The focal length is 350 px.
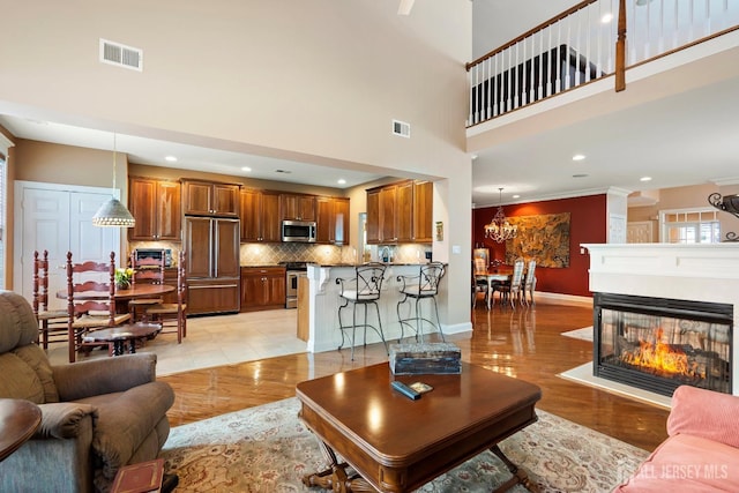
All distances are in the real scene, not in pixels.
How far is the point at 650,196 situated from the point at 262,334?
10682 mm

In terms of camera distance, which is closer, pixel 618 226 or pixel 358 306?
pixel 358 306

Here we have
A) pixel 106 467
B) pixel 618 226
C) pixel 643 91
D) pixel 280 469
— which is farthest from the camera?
pixel 618 226

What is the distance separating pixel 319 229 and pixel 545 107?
5165mm

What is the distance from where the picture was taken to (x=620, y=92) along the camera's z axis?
3594mm

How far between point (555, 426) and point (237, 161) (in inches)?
223

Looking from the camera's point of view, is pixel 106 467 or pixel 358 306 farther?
pixel 358 306

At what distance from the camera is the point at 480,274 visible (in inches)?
289

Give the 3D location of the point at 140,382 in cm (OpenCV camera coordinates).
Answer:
(-128, 76, 193)

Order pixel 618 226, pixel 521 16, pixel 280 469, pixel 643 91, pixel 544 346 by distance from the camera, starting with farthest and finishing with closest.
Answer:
pixel 618 226
pixel 521 16
pixel 544 346
pixel 643 91
pixel 280 469

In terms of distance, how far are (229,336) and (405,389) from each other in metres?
3.85

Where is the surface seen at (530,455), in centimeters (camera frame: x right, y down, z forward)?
(97, 125, 207)

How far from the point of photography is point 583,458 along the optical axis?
6.68ft

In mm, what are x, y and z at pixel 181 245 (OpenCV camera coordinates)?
(-3452, -21, 6352)

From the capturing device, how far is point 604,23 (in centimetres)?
559

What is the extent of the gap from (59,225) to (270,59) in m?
4.16

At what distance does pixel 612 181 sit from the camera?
7168mm

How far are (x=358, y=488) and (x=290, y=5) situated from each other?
4375mm

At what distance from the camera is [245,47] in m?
3.45

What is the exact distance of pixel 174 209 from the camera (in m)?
6.40

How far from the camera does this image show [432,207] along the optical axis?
215 inches

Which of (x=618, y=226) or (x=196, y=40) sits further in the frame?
(x=618, y=226)

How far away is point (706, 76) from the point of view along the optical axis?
3062 mm
